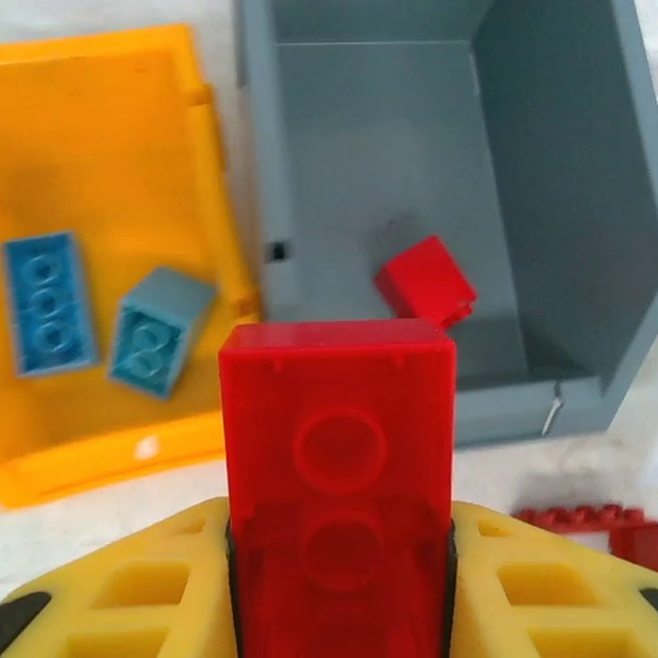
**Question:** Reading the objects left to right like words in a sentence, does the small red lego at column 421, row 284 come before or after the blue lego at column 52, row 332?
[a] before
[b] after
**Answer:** b

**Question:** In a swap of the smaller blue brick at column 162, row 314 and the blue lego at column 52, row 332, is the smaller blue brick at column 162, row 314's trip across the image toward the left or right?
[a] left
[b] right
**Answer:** a

